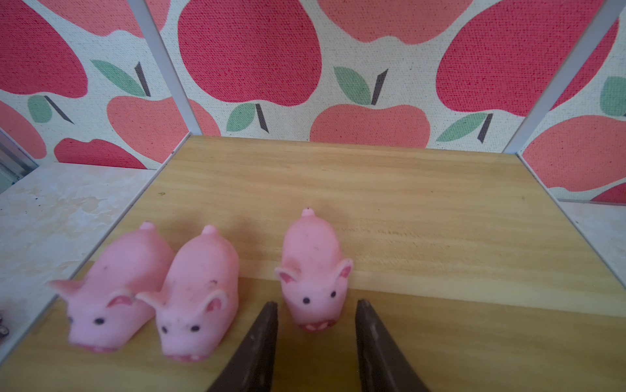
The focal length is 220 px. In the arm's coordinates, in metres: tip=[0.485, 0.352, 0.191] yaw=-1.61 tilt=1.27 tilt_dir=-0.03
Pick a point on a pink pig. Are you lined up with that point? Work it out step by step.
Pink pig: at (314, 270)
Where the gripper would land if lowered vertically: (313, 311)
Gap right in the picture ≈ 0.001 m
Gap up in the picture ≈ 0.010 m
Picture right, in the arm's axes = (cos(yaw), sin(yaw)) = (cos(-1.61), sin(-1.61)) = (-0.039, -0.999)
Picture up, in the arm's axes = (-sin(yaw), cos(yaw)) = (0.999, -0.039)
Move = gap right × picture right + gap up × picture up = 0.001 × (-0.039, -0.999) + 0.010 × (0.999, -0.039) = (0.010, -0.001) m
New position = tip + move = (0.485, 0.352) + (0.010, -0.001) = (0.495, 0.351) m
Length of the move = √(0.010² + (-0.001)²) = 0.010 m
Lined up (within 0.02 m)? 0.010 < 0.02, so yes
